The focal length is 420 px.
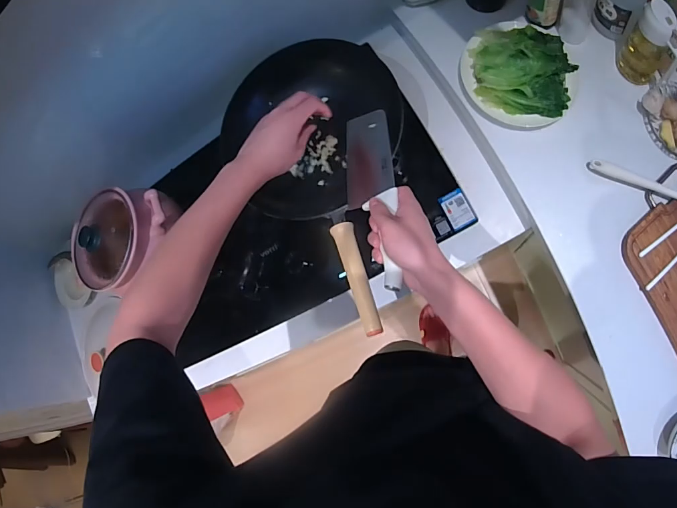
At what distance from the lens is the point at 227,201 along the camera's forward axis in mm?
462

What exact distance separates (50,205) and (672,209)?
1.262 m

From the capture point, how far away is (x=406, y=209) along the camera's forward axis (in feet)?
1.567

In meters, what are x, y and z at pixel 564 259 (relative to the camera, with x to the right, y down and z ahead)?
(0.356, 0.009, 0.580)

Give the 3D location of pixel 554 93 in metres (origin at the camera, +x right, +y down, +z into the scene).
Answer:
(0.347, -0.253, 0.559)

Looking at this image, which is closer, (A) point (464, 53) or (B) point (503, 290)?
(A) point (464, 53)

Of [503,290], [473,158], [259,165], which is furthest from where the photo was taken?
[503,290]

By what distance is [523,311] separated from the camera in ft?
4.330

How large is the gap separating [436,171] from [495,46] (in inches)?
9.99

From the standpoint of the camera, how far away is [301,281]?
2.562ft

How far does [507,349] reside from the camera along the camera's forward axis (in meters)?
0.378

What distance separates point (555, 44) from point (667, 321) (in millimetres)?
483

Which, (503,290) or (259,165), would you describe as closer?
(259,165)

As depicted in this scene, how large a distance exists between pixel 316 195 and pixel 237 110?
0.209 meters

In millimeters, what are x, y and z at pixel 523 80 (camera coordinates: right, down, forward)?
(292, -269, 561)

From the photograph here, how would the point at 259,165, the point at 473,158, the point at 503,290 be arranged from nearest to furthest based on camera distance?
the point at 259,165 → the point at 473,158 → the point at 503,290

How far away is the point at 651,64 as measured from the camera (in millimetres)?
493

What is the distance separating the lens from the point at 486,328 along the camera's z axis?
1.290 ft

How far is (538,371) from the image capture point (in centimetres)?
36.0

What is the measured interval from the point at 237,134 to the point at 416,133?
1.077 ft

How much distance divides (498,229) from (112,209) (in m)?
0.683

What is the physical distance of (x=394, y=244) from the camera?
1.466ft

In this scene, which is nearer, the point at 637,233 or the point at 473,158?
the point at 637,233
